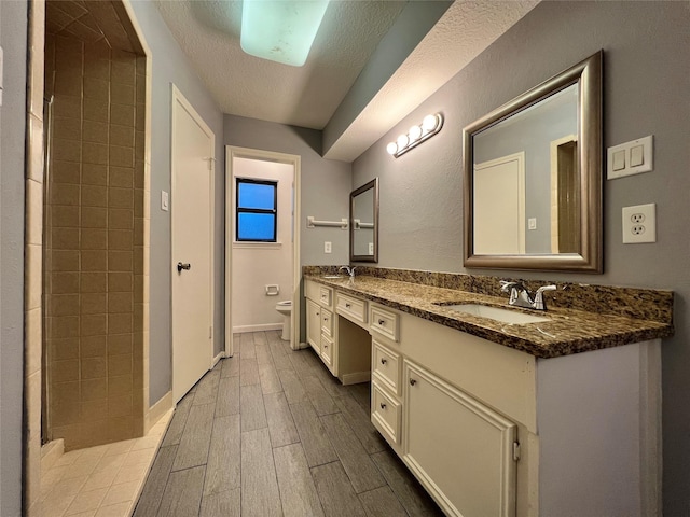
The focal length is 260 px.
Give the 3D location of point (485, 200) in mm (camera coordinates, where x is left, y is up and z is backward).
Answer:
(-727, 298, -1350)

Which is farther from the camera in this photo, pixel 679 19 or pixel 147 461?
pixel 147 461

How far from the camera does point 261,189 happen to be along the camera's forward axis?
3.65m

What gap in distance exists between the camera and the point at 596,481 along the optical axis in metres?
0.67

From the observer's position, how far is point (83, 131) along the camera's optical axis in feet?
4.08

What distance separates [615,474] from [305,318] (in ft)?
7.65

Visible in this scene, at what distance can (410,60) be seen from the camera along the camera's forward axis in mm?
1370

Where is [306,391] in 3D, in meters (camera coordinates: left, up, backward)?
(0.27, -0.95, -1.87)

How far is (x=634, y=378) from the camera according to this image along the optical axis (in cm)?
72

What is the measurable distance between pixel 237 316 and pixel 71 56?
2.75 m

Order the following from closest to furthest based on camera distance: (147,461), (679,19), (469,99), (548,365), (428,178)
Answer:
(548,365) < (679,19) < (147,461) < (469,99) < (428,178)

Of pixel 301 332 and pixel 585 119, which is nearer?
pixel 585 119

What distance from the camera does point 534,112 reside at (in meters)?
1.11

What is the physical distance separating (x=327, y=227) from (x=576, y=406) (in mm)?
2394

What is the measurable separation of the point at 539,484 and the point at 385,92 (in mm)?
1911

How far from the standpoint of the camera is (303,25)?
53.3 inches

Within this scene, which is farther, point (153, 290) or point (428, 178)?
point (428, 178)

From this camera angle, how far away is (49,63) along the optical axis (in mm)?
1211

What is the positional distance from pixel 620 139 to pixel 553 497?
1.06m

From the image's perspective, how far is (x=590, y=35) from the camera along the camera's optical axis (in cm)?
91

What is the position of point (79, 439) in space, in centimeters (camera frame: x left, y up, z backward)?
(128, -88, -126)

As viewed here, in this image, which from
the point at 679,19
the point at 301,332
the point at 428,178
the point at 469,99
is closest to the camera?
the point at 679,19

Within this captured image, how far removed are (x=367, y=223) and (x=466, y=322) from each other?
6.05ft
